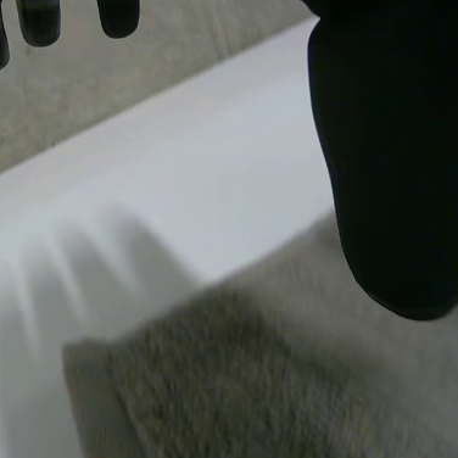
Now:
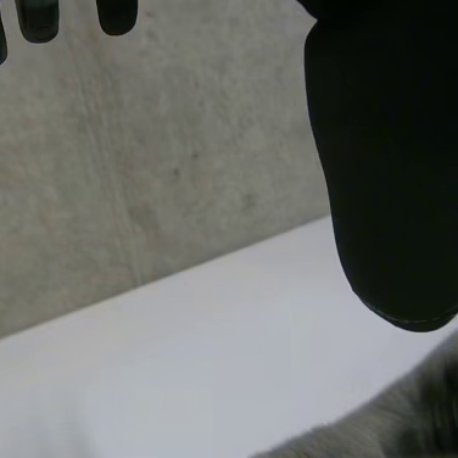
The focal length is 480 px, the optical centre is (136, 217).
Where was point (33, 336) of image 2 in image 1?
[101, 129]
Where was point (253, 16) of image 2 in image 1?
out of view
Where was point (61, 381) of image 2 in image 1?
[159, 148]
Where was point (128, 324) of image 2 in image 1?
[223, 87]
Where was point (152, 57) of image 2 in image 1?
out of view
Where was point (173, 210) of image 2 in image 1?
out of view
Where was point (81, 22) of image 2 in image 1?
out of view
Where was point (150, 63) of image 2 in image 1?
out of view
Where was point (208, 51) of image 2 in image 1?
out of view
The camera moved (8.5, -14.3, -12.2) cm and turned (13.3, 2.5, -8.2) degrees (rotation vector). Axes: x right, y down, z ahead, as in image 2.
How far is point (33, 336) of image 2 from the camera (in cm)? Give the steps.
Match in image 1: (101, 129)
Lens distortion: small
Corrected for the turn = (101, 129) rotated by (-13.3, -2.5, 8.2) degrees = (85, 235)
Shift in y = 235 - 336 = -101 px
Pixels from centre = 235 - 217 = 18 px
Depth = (focal length × move down - pixels from centre × move ahead) / shift = (480 × (-14.3) - 18 × (-12.2)) / (-101) = (-6864 - (-219.6)) / (-101) = -6644.4 / (-101) = 65.8 cm
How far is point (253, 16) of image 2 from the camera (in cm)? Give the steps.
Match in image 1: out of view, so can't triangulate
Depth by eye ≈ 72.5 cm
